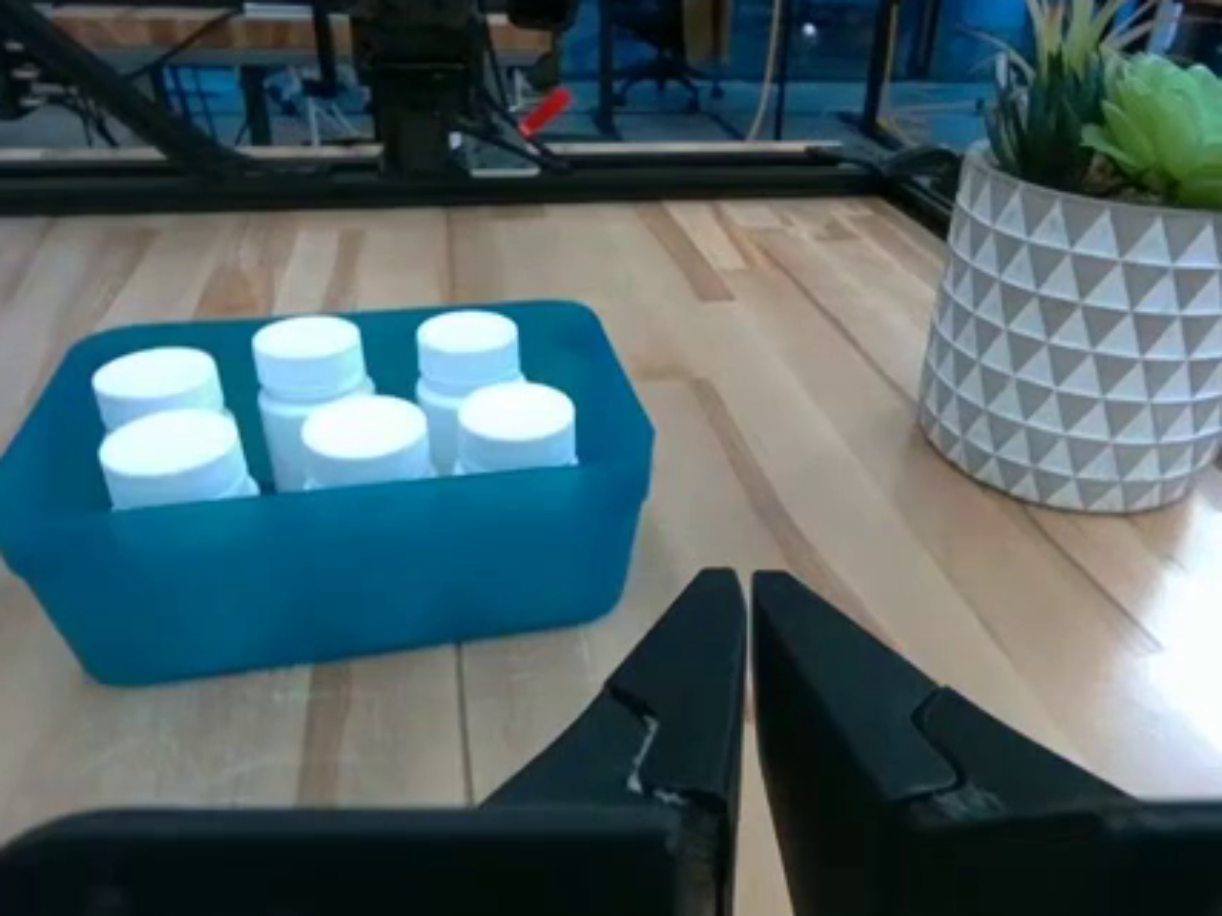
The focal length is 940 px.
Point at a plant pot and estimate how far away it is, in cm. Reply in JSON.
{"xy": [1111, 296], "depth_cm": 33.6}
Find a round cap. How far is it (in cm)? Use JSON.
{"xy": [161, 379], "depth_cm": 29.5}
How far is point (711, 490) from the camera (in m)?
0.386
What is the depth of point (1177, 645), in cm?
31.9
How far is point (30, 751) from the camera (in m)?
0.258
